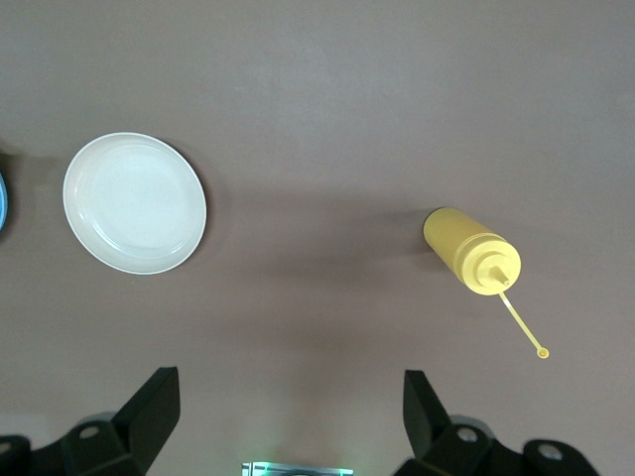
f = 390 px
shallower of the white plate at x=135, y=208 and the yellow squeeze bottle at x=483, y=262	yellow squeeze bottle
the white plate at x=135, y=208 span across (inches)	7.8
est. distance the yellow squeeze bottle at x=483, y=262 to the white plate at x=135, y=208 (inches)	18.3
